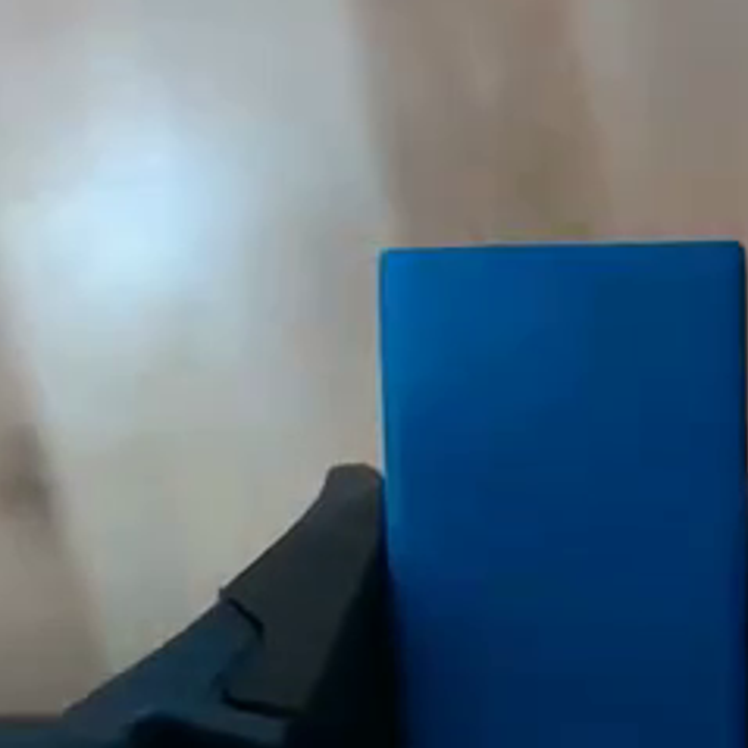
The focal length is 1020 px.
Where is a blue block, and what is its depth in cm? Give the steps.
Position in the image: (568, 449)
Endpoints: (393, 572), (747, 570)
Size in pixels = sqrt((747 - 393)**2 + (572 - 570)**2) = 354 px
Actual size ~ 2.9 cm
Distance from the camera = focal length * actual size / size in pixels = 1020 * 2.9 / 354 = 8.4 cm
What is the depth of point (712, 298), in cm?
8.1
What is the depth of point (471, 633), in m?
0.082
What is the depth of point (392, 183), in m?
0.222
